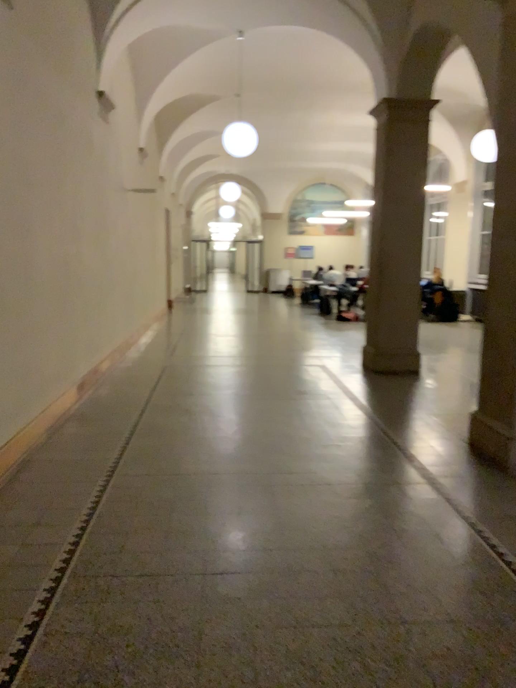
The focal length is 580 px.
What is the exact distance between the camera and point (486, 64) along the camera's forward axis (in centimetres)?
439

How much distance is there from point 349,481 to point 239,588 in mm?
1354

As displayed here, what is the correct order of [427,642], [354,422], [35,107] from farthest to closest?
[354,422]
[35,107]
[427,642]

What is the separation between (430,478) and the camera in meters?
3.69

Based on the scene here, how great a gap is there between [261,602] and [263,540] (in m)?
0.52

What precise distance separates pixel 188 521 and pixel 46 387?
2.15 m

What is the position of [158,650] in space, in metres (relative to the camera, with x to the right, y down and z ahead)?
(-0.36, 1.14, 2.09)

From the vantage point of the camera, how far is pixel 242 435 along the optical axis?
4508mm

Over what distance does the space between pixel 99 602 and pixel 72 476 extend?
1431 millimetres

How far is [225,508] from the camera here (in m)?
3.25

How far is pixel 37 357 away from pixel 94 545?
210 centimetres

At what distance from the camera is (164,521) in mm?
3074

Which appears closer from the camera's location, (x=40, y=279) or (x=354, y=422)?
(x=40, y=279)

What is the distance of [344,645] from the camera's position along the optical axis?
2.12 m

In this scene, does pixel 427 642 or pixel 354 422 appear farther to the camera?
pixel 354 422

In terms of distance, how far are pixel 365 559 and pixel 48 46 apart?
4488 millimetres

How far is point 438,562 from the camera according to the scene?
2.70 metres

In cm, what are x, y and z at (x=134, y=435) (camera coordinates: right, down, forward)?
(-95, 77, 448)

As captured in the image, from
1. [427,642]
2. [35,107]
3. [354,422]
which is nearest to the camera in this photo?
[427,642]

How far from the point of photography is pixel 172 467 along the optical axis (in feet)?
12.6

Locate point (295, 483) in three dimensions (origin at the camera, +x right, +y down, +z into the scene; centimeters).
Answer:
(24, 92, 360)

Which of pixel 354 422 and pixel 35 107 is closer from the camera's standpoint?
pixel 35 107

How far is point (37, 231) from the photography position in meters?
4.53
